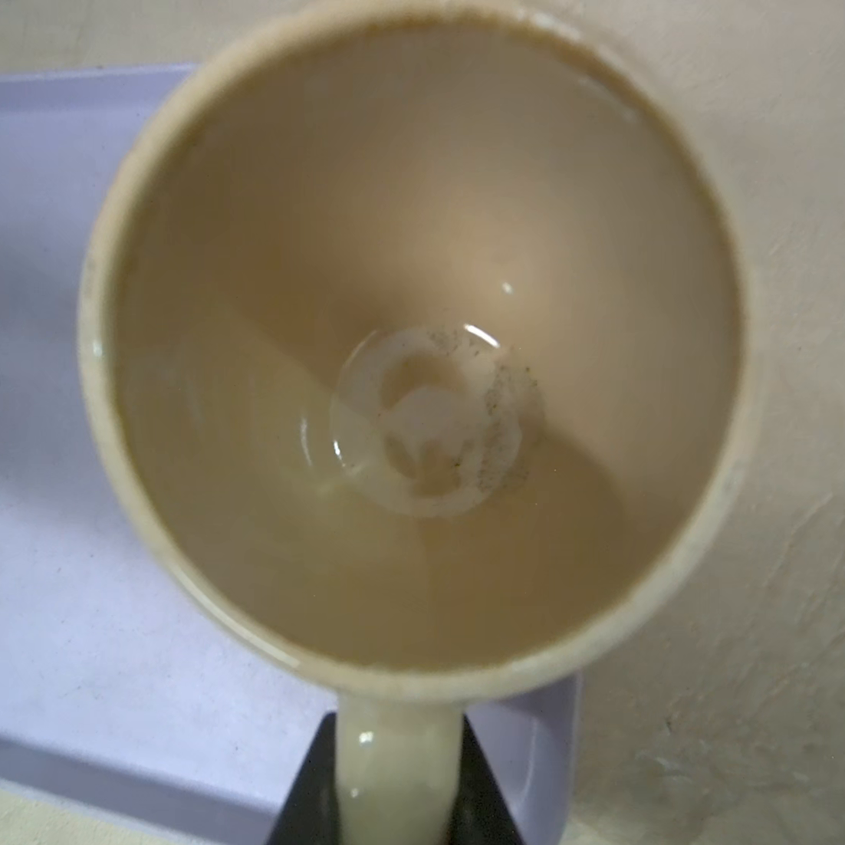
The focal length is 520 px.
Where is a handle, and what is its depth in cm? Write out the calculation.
Pixel: (399, 742)
Edges: (338, 807), (451, 813)
Size in the image = sqrt((451 - 338)^2 + (813 - 807)^2) = 113 px
Physical size: about 1.5 cm
Depth = focal length * physical size / size in the image = 520 * 1.5 / 113 = 6.9 cm
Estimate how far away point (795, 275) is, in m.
0.142
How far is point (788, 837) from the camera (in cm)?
13.0
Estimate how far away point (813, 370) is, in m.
0.139
